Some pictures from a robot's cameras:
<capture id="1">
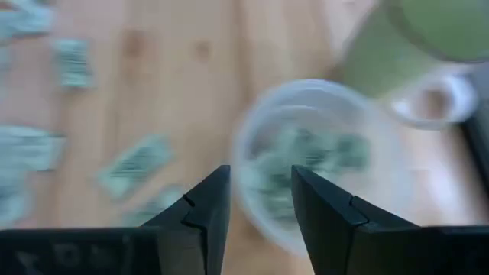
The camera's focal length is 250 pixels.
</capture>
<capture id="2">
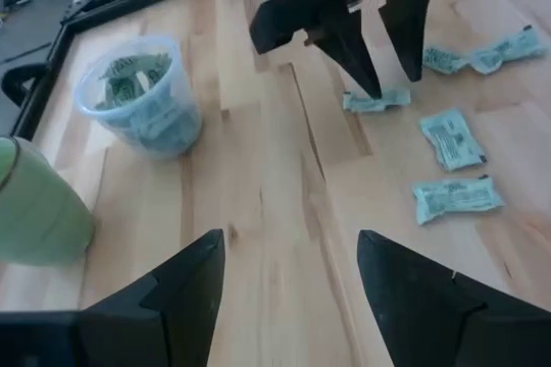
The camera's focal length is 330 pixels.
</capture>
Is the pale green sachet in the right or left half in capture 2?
right

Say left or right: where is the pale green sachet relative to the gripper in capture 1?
left

